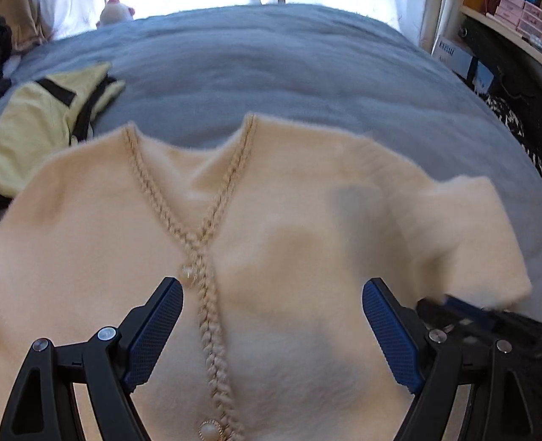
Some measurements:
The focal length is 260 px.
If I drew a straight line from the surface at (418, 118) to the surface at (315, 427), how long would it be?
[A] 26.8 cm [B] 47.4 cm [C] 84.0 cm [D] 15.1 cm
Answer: B
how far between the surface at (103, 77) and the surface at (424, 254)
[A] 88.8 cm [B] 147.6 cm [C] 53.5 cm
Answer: C
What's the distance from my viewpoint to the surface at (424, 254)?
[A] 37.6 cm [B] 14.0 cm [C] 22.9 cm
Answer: C
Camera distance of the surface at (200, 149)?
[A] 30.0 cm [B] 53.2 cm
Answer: A
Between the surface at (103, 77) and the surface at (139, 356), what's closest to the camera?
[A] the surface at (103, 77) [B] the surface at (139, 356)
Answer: B
